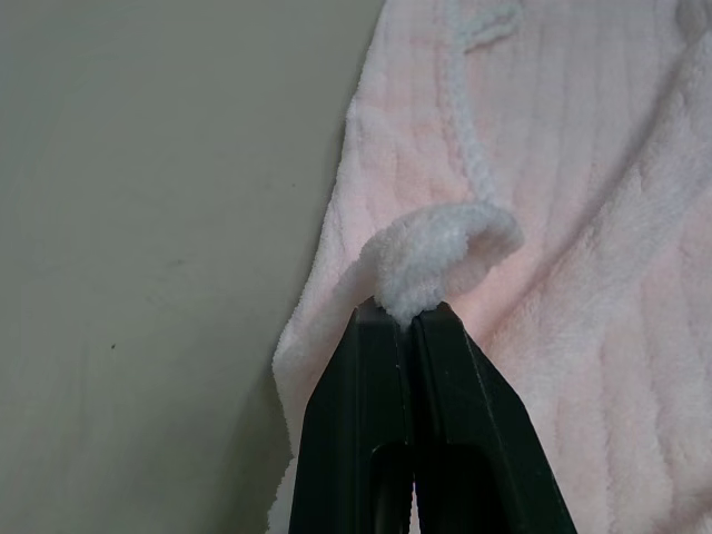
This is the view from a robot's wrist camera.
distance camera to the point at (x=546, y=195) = 17.0 centimetres.
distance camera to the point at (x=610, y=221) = 14.9 centimetres.
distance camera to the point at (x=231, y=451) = 14.4 centimetres.
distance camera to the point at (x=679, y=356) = 12.4 centimetres.
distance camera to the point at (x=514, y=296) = 14.0 centimetres.
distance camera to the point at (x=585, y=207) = 16.2 centimetres.
